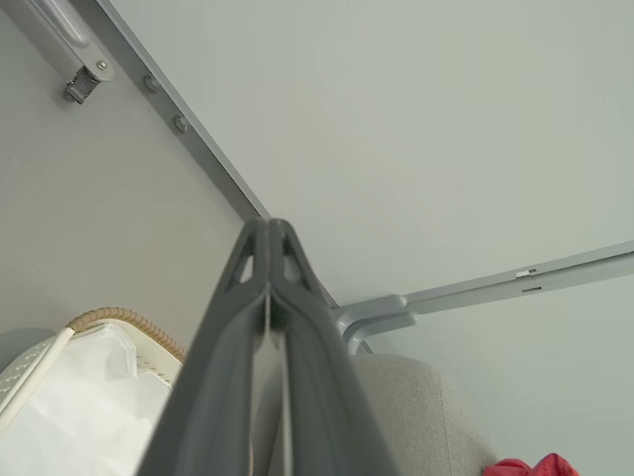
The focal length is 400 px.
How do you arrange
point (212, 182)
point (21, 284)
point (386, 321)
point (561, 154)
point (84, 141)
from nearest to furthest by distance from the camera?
point (21, 284)
point (84, 141)
point (561, 154)
point (212, 182)
point (386, 321)

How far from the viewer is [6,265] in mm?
420

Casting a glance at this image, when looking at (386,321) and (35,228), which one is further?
(386,321)

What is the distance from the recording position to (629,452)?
1230mm

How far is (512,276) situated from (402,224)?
0.253 metres

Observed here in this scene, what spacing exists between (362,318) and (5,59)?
0.856 meters

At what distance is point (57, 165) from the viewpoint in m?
0.511

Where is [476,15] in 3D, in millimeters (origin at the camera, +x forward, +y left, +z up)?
(544, -214, 298)

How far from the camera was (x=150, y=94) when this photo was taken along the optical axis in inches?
28.30

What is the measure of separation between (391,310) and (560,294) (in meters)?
0.330

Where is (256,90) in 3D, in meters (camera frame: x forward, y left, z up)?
(0.650, 0.100, 0.249)

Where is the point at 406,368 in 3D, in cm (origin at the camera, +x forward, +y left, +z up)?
(69.1, -14.2, -20.9)

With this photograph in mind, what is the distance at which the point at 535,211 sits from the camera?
74.8 cm

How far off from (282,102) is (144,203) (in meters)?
0.289

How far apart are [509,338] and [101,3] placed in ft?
3.503

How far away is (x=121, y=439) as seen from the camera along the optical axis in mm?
450

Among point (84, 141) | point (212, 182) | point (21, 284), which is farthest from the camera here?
point (212, 182)

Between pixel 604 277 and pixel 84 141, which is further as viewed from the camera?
pixel 604 277

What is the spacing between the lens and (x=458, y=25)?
555 mm

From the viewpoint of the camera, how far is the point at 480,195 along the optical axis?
2.429 ft

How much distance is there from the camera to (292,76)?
2.063 feet

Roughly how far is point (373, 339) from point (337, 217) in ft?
1.344

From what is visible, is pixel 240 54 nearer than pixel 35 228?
No
